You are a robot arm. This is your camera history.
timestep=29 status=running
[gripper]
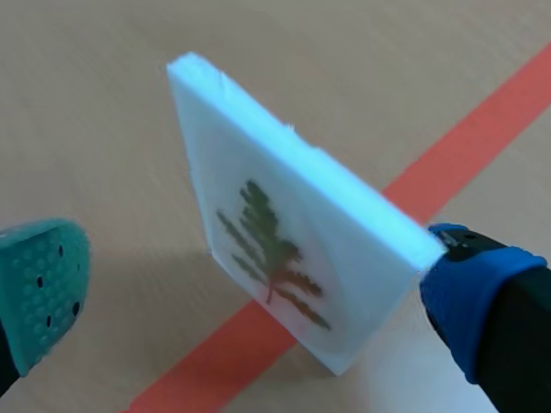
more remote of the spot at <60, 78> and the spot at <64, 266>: the spot at <60, 78>
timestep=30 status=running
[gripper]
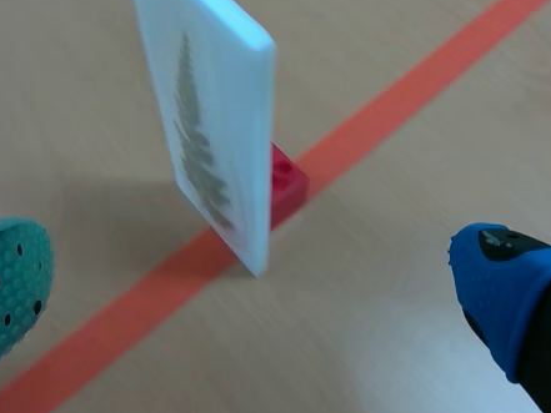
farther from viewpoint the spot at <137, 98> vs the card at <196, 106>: the spot at <137, 98>
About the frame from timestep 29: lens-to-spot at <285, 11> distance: 234 millimeters
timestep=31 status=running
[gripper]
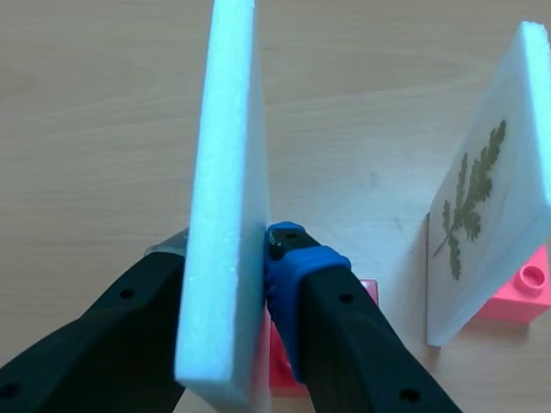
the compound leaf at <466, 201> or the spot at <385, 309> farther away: the spot at <385, 309>
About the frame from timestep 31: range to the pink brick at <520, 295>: 159 millimeters
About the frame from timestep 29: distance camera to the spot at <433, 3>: 239 millimeters
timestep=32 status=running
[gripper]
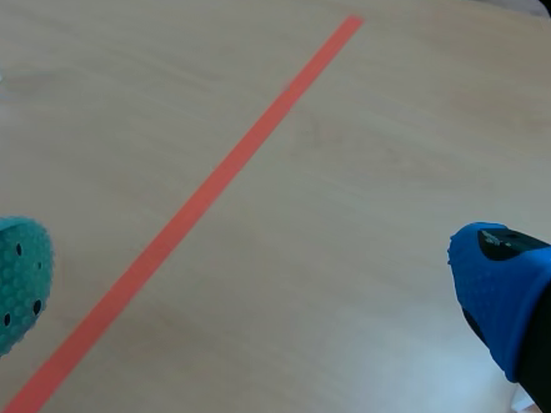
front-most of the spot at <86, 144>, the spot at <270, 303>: the spot at <270, 303>
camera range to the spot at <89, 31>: 606 millimeters
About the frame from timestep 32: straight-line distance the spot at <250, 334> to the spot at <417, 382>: 118 millimeters
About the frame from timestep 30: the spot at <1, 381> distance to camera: 184 millimeters
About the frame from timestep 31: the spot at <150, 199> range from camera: 216 millimeters
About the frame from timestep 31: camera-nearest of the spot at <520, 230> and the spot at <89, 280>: the spot at <520, 230>
